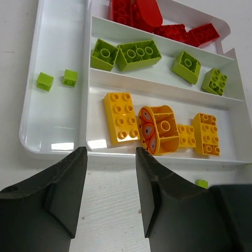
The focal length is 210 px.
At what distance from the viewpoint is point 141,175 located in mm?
119

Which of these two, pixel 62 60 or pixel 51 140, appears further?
pixel 62 60

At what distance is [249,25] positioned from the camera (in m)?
0.482

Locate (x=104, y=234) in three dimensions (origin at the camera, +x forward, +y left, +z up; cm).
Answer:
(22.8, 2.4, -12.1)

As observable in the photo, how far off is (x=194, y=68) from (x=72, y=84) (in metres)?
0.192

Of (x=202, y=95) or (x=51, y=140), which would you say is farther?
(x=202, y=95)

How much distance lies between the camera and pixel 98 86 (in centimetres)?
27.5

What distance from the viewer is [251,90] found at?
0.411m

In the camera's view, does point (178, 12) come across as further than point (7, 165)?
Yes

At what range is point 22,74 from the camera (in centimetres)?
24.3

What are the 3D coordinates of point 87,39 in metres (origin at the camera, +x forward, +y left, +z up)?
(0.261, 0.049, 0.111)

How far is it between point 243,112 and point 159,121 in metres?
0.168

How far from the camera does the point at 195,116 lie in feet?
1.025

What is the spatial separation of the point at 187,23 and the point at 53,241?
395 mm

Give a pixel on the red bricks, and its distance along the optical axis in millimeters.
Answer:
[136,12], 303 millimeters

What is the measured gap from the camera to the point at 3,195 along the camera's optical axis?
0.198 feet

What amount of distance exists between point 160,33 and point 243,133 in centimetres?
20.7

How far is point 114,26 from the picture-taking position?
0.937 feet

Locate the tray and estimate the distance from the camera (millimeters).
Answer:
(53, 144), 232 millimeters
